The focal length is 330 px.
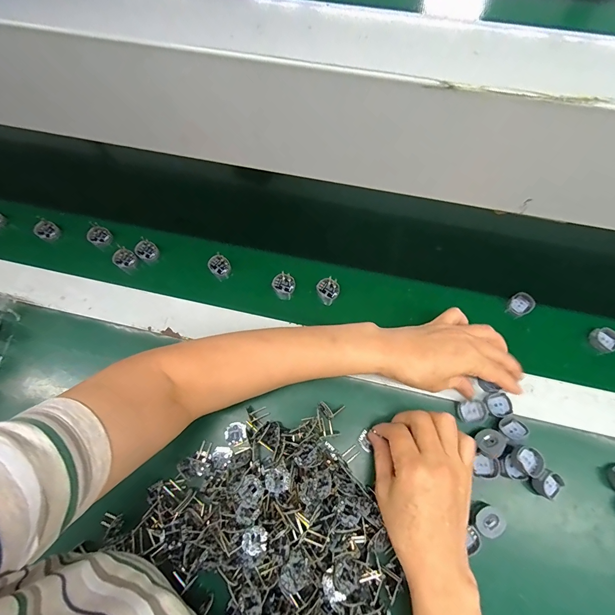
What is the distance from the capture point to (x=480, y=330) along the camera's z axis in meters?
0.353

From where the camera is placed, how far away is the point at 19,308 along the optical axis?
41.2 cm

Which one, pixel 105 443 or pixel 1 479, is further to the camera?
pixel 105 443

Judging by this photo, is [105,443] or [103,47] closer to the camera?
[103,47]

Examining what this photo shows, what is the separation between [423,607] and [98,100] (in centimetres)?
39.3

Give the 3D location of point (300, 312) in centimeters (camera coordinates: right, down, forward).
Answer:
(-1.0, 0.7, 43.9)

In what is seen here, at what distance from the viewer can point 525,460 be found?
33.0 centimetres

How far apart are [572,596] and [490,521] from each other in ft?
0.335

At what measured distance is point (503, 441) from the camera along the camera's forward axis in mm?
337

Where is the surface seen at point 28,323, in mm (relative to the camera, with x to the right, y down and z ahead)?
(-354, 21, 415)

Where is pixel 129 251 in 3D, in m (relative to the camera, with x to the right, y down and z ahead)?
(-0.241, -0.075, 0.443)

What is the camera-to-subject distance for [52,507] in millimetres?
204

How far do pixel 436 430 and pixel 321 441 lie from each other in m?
0.120

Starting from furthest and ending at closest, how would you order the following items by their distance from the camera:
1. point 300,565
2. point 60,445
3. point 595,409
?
point 595,409
point 300,565
point 60,445

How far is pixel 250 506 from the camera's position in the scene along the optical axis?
1.032 ft

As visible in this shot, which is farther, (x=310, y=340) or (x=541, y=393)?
(x=541, y=393)

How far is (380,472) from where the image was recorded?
31.3cm

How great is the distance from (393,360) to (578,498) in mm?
245

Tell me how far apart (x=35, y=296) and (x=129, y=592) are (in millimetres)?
367

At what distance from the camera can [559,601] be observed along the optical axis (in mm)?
315

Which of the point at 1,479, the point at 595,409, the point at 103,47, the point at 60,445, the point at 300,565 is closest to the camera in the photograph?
the point at 103,47

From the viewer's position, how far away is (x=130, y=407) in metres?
0.263

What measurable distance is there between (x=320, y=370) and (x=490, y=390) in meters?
0.196
